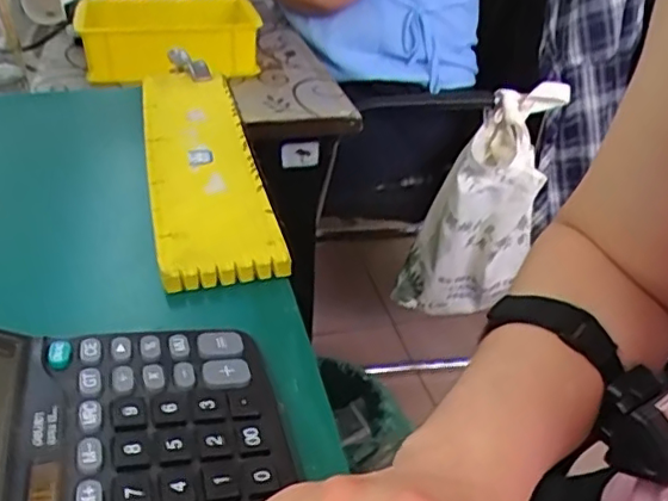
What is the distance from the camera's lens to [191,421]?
0.988 ft

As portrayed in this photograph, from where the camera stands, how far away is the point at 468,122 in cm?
125.6

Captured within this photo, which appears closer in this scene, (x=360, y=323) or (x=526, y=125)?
(x=526, y=125)

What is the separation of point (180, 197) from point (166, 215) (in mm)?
32

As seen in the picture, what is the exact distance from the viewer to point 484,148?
114.1 centimetres

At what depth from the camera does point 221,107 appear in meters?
0.603

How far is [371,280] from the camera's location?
1739 millimetres

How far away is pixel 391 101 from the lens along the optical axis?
1115mm

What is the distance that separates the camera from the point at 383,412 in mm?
1000

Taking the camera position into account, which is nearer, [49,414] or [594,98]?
[49,414]

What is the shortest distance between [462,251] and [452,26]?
1.278 ft

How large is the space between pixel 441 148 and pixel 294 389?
957 millimetres

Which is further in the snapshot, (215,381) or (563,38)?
(563,38)

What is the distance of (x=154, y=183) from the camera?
490mm

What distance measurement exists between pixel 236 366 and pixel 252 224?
13.7cm

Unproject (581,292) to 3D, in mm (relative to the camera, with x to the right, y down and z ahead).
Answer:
(151, 26, 407)

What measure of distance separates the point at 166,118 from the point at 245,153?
117mm

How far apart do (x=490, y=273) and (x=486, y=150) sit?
0.230 meters

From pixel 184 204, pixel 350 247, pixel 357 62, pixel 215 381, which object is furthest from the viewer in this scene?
pixel 350 247

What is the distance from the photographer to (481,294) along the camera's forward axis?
1278mm

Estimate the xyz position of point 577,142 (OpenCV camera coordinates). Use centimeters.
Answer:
(42.6, -18.8, 116.5)

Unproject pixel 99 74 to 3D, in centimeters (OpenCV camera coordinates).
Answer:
(-30.8, -23.1, 88.9)

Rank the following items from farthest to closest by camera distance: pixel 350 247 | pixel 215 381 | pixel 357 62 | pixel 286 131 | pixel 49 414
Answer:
1. pixel 350 247
2. pixel 357 62
3. pixel 286 131
4. pixel 215 381
5. pixel 49 414
